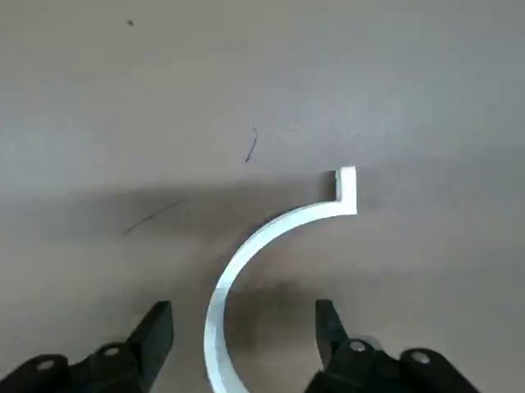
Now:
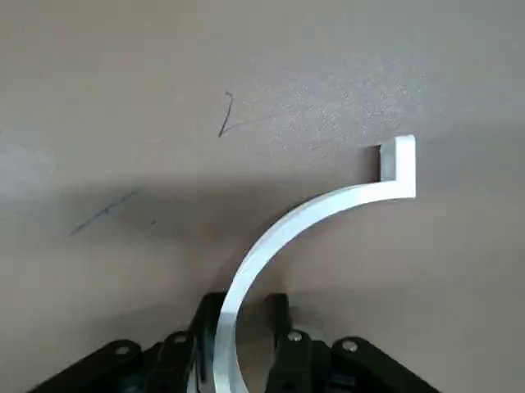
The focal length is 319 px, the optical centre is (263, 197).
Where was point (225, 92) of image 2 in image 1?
[253, 129]
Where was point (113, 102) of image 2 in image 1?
[164, 130]
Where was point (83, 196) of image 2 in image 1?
[136, 201]
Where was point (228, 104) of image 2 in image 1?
[254, 138]
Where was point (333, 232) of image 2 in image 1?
[330, 241]
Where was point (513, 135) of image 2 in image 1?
[473, 174]
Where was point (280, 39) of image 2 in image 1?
[297, 90]
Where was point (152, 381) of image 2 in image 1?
on the gripper
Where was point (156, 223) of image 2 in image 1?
[191, 226]
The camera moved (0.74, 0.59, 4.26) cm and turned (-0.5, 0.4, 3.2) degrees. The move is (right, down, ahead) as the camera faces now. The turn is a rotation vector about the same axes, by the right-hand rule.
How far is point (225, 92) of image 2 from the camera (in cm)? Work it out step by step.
In image 1: (253, 129)
Lens distortion: small
With the camera's turn undone = (253, 129) rotated by (0.5, -0.4, -3.2) degrees = (247, 127)
Disparity in y = 127 - 92 = 35 px
Pixels from centre = 127 - 197 = -70 px
Depth = (focal length · move down - pixels from centre · move ahead) / disparity = (319 · 0.59 - (-70) · 4.26) / 35 = (188.21 - (-298.2)) / 35 = 486.41 / 35 = 13.9 cm
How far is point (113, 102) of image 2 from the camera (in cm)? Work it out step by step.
In image 1: (164, 130)
Lens distortion: small
With the camera's turn undone = (164, 130) rotated by (0.5, -0.4, -3.2) degrees = (158, 133)
Disparity in x = 158 - 113 = 45 px
Pixels from centre = 158 - 263 = -105 px
Depth = (focal length · move right - pixels from centre · move ahead) / disparity = (319 · 0.74 - (-105) · 4.26) / 45 = (236.06 - (-447.3)) / 45 = 683.36 / 45 = 15.2 cm
